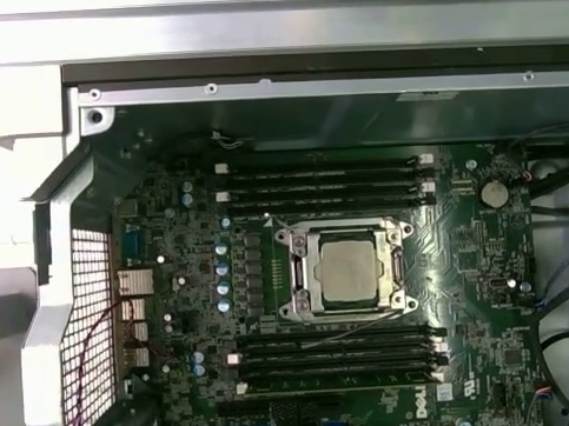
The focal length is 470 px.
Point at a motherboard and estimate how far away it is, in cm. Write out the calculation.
Location: (352, 281)
Opposite edges: (119, 322), (526, 320)
Span in pixels = sqrt((526 - 119)^2 + (322 - 320)^2) = 407 px
True span ≈ 29.7 cm
Depth = focal length * true span / span in pixels = 470 * 29.7 / 407 = 34.3 cm
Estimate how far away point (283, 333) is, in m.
0.34
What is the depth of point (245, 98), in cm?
19.8
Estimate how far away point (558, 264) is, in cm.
36.3
